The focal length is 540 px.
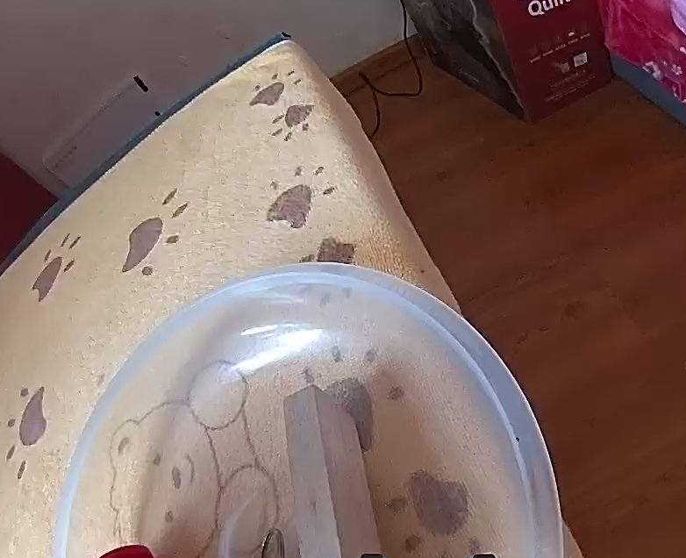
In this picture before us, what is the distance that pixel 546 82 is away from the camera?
47.82 inches

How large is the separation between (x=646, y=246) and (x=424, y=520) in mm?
969

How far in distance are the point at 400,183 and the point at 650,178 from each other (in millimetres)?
597

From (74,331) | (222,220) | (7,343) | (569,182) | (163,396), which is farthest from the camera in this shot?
(569,182)

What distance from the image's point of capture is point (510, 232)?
1.11 m

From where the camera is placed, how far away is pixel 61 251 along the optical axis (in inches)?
17.09

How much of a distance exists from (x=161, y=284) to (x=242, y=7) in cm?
141.0

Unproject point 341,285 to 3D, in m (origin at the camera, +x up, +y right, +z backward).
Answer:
(-0.003, -0.001, -0.209)

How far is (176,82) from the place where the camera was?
155.5 centimetres

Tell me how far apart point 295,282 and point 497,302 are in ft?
2.87

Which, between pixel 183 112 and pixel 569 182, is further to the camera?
pixel 569 182

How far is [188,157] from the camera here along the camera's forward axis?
0.40 m

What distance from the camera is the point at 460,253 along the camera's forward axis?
1145 millimetres

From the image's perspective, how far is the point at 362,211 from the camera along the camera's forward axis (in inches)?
10.80

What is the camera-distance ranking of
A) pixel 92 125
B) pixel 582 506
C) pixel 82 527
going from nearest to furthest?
pixel 82 527, pixel 582 506, pixel 92 125

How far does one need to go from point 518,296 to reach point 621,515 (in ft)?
1.53

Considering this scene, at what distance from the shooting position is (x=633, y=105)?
1172 millimetres

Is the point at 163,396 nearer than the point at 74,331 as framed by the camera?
Yes

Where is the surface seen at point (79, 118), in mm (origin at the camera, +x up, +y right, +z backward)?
(548, -820, -1507)

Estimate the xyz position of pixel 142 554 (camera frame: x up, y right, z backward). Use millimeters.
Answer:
(-114, -93, -205)

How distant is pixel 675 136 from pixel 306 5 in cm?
107.6

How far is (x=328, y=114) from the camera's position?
1.126ft

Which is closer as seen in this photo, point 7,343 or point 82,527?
point 82,527
